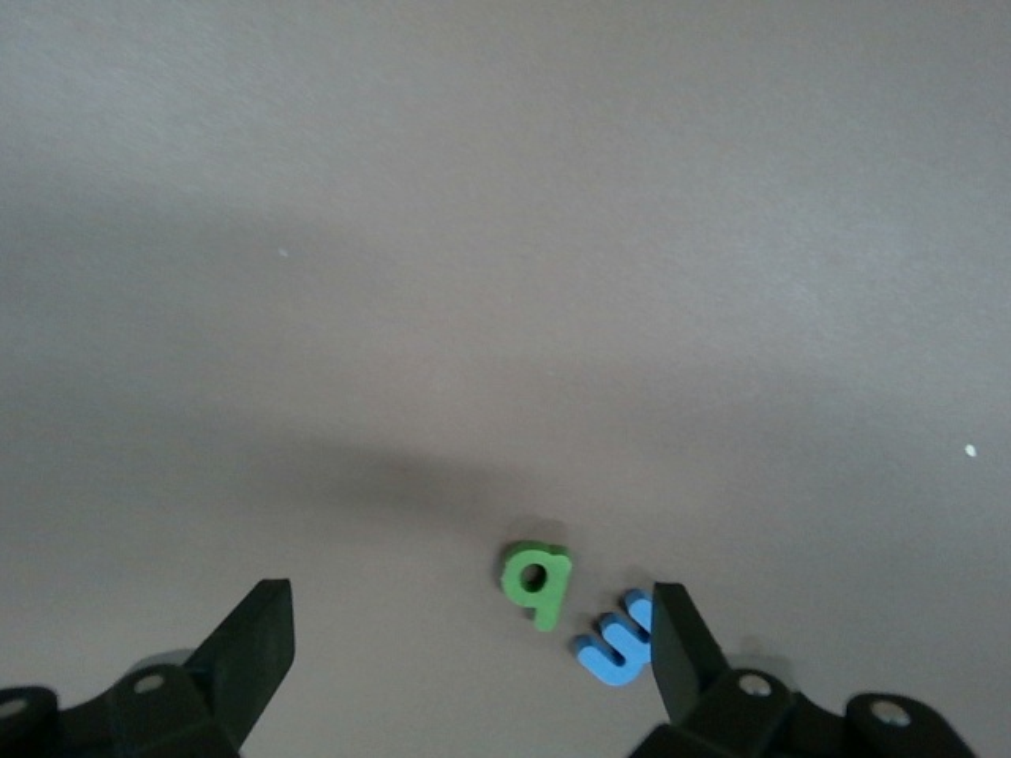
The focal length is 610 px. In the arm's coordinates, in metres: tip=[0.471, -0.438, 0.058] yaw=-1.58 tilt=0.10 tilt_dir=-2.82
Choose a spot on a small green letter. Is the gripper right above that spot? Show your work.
Small green letter: pixel (534, 572)
Spot straight below the gripper: (477, 521)
Gap right in the image ≈ 0.021 m
Gap up in the image ≈ -0.020 m
Image right, in the arm's axes = (cos(yaw), sin(yaw)) = (cos(-1.58), sin(-1.58)) = (-0.009, -1.000)
Image up, in the arm's axes = (-sin(yaw), cos(yaw)) = (1.000, -0.009)
Move = gap right × image right + gap up × image up = 0.021 × (-0.009, -1.000) + (-0.020) × (1.000, -0.009) = (-0.020, -0.021) m
New position = tip + move = (0.471, -0.438) + (-0.020, -0.021) = (0.451, -0.459) m
Length of the move = √((-0.020)² + (-0.021)²) = 0.029 m
Lined up (within 0.02 m)? 0.029 ≥ 0.02, so no
